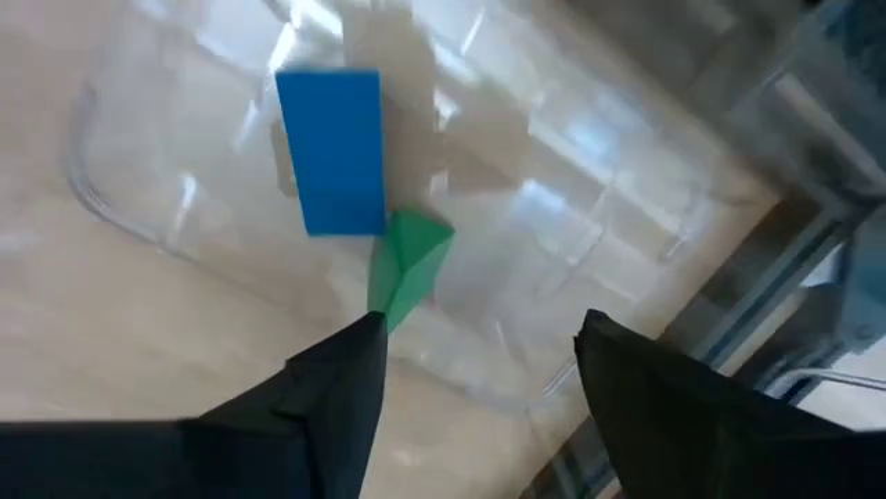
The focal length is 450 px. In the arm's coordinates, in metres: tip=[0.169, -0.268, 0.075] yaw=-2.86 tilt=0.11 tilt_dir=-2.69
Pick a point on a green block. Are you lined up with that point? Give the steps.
Green block: at (406, 264)
Where the gripper would land: (450, 236)
Offset right in the picture ≈ -0.018 m
Offset up in the picture ≈ -0.001 m
Picture right, in the arm's axes = (cos(yaw), sin(yaw)) = (cos(-2.86), sin(-2.86)) = (-0.961, -0.278)
Picture up, in the arm's axes = (-sin(yaw), cos(yaw)) = (0.278, -0.961)
Move = offset right · picture right + offset up · picture up = -0.018 · (-0.961, -0.278) + (-0.001) · (0.278, -0.961) = (0.017, 0.006) m
Goal = tip + move = (0.169, -0.268) + (0.017, 0.006) = (0.186, -0.262) m
Distance to move = √(0.017² + 0.006²) = 0.018 m
Lined up (within 0.02 m)? 0.018 < 0.02, so yes
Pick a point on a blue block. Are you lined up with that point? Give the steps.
Blue block: at (332, 150)
Where the gripper would land: (450, 236)
Offset right in the picture ≈ -0.042 m
Offset up in the picture ≈ 0.036 m
Picture right, in the arm's axes = (cos(yaw), sin(yaw)) = (cos(-2.86), sin(-2.86)) = (-0.961, -0.278)
Picture up, in the arm's axes = (-sin(yaw), cos(yaw)) = (0.278, -0.961)
Move = offset right · picture right + offset up · picture up = -0.042 · (-0.961, -0.278) + 0.036 · (0.278, -0.961) = (0.050, -0.023) m
Goal = tip + move = (0.169, -0.268) + (0.050, -0.023) = (0.219, -0.291) m
Distance to move = √(0.050² + (-0.023)²) = 0.055 m
Lined up (within 0.02 m)? 0.055 ≥ 0.02, so no
